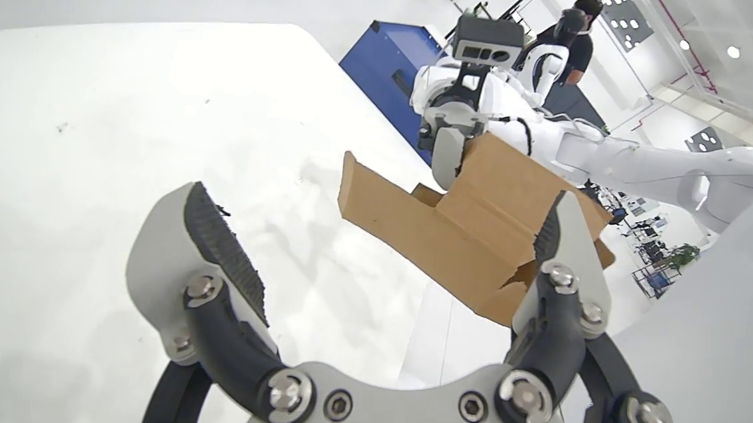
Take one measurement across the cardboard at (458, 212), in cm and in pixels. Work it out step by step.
Physical size ≈ 12.8 cm
Endpoints: (419, 268), (508, 145)
Size in pixels = √((508 − 419)² + (268 − 145)²) = 152 px
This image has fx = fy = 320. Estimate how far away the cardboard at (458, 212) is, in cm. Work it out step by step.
Depth = focal length × physical size / size in pixels = 320 × 12.8 / 152 = 26.9 cm
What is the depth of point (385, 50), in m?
0.845
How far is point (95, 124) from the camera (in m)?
0.312
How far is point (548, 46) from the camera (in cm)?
226.4
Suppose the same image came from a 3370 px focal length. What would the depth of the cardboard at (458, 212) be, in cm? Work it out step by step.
Depth = focal length × physical size / size in pixels = 3370 × 12.8 / 152 = 283.8 cm
